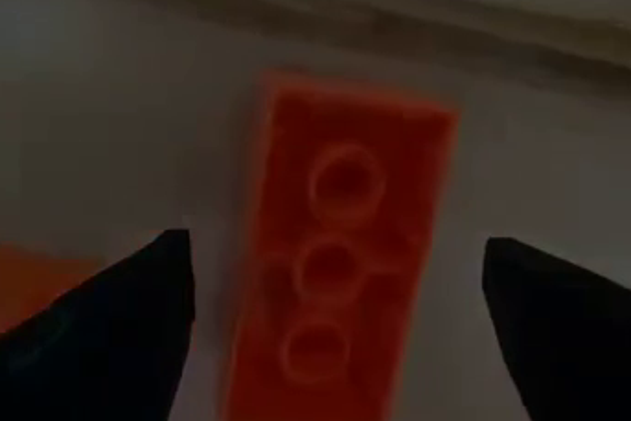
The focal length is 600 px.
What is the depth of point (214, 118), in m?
0.116
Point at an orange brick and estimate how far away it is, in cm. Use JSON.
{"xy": [337, 254], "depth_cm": 10.2}
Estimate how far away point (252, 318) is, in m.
0.105
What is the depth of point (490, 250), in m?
0.106
